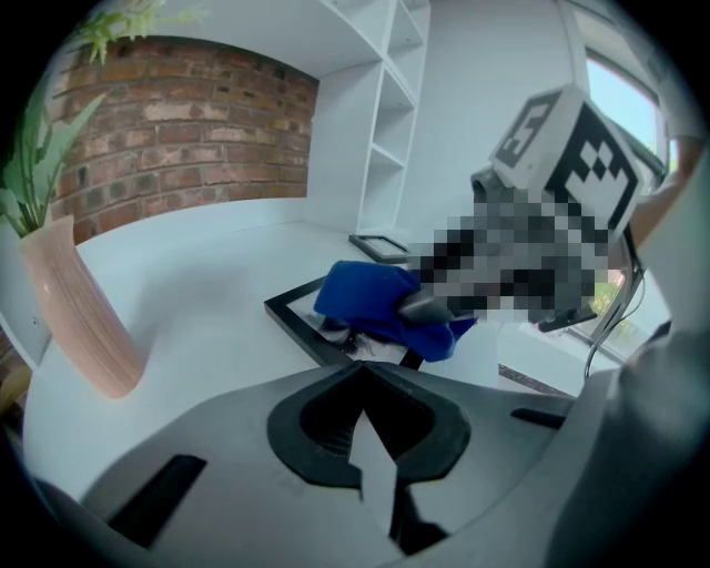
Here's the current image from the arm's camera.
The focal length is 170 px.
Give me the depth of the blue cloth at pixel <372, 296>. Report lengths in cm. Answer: I'd say 14.2 cm.
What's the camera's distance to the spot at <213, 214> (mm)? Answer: It's 322 mm away.
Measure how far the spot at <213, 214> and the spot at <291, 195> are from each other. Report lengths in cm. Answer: That's roughly 31.3 cm.
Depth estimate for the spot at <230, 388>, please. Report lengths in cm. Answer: Estimated at 9.2 cm.
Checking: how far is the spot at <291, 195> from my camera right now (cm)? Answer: About 56.9 cm from the camera.
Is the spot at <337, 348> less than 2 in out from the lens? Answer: Nope.
